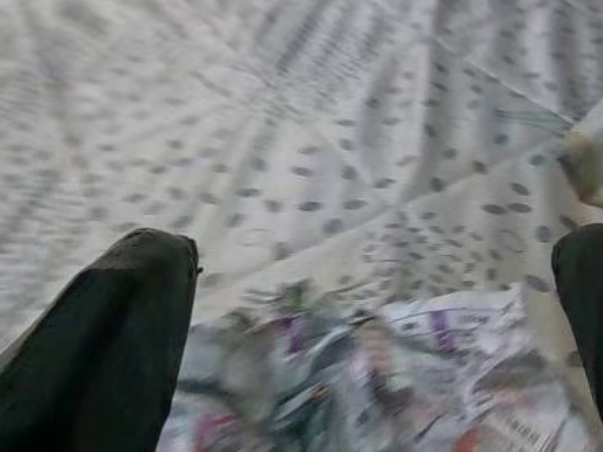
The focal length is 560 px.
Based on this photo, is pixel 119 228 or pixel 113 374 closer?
pixel 113 374

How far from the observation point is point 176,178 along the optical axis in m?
0.24

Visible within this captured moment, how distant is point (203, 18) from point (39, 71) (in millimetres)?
101

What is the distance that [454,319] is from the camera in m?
0.18

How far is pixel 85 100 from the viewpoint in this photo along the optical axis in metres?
0.29

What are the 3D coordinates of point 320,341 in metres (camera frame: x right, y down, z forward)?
(0.006, 0.037, 0.180)

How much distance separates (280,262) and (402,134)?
8.8 centimetres

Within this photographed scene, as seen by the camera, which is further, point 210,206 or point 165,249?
point 210,206

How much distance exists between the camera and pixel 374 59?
299mm

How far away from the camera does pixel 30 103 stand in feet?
0.98

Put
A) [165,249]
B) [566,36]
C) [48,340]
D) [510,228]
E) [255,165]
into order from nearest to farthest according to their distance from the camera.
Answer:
[48,340]
[165,249]
[510,228]
[255,165]
[566,36]

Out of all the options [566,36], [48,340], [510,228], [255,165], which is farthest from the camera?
[566,36]

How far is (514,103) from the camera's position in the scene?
0.26 m

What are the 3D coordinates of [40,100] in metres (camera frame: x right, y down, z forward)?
(-0.135, -0.065, 0.300)

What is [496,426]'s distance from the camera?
6.06 inches

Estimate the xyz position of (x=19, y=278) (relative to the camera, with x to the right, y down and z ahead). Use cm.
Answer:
(-10.2, 1.9, 21.2)

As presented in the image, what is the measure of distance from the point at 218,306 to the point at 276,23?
0.21 metres

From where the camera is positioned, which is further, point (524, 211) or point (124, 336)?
point (524, 211)

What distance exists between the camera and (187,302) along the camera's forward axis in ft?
0.33

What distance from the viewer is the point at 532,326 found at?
0.571 ft

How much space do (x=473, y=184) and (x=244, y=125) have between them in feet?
0.36

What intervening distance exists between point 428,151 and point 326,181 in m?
0.05

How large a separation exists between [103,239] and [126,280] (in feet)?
0.51
